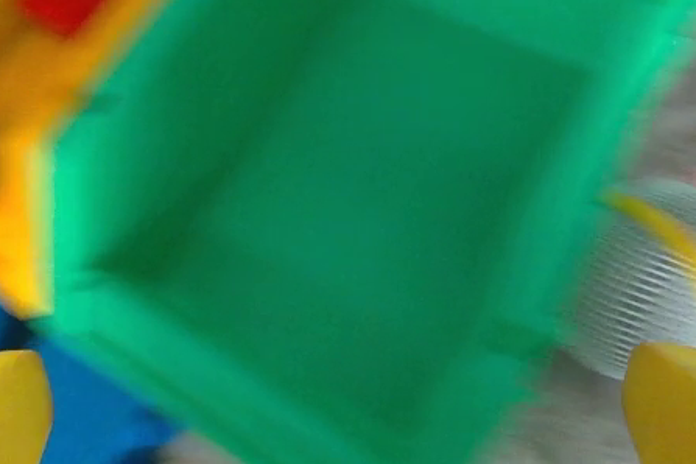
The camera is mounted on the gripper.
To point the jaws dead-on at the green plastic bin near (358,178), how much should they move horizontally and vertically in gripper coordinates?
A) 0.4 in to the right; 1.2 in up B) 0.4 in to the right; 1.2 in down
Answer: B
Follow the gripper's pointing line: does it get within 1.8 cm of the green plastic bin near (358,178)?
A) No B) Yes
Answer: A
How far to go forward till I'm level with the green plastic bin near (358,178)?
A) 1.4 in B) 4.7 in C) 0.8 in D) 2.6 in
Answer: B
